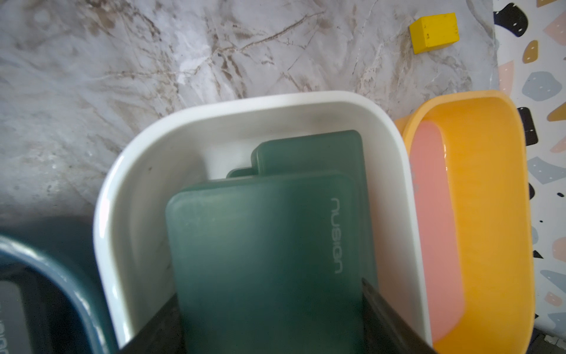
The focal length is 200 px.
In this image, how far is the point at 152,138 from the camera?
0.079 meters

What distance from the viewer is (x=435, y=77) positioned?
237 millimetres

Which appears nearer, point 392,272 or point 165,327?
point 165,327

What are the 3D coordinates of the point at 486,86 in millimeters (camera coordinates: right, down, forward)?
(291, -115, 276)

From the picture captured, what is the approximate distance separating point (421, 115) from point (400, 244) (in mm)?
83

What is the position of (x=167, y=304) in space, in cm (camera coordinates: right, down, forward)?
(-4.2, 4.5, 7.4)

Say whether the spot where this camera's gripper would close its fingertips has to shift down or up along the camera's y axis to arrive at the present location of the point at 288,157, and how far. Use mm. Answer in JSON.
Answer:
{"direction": "up", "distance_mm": 60}

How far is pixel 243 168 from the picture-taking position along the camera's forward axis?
5.91 inches

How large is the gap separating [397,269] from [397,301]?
0.024m

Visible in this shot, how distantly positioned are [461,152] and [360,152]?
0.180 metres

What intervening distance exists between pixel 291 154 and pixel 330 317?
0.072m

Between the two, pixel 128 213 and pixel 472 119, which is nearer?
pixel 128 213

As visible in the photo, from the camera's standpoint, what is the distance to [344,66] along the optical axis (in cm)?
19.0

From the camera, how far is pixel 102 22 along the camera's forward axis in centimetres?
12.4

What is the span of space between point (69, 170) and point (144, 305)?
0.093 meters

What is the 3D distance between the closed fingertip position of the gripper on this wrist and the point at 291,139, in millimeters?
71

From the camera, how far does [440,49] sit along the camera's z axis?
0.786 ft

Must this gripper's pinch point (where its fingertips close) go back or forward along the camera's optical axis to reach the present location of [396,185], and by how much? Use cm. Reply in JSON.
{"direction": "forward", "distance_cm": 3.4}

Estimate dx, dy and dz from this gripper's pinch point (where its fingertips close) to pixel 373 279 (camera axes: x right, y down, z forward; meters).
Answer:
(0.060, 0.011, 0.031)

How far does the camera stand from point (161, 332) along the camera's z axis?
6.5 cm

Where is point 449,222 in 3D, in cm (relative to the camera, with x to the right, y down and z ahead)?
(18.5, 4.8, 21.4)

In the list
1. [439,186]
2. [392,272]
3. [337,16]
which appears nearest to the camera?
[392,272]

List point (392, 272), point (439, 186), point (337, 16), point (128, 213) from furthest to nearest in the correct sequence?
point (439, 186) > point (337, 16) > point (392, 272) > point (128, 213)

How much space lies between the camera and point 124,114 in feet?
0.424

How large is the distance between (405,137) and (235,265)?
5.02 inches

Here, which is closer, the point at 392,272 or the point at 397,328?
the point at 397,328

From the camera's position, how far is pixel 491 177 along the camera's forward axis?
0.205m
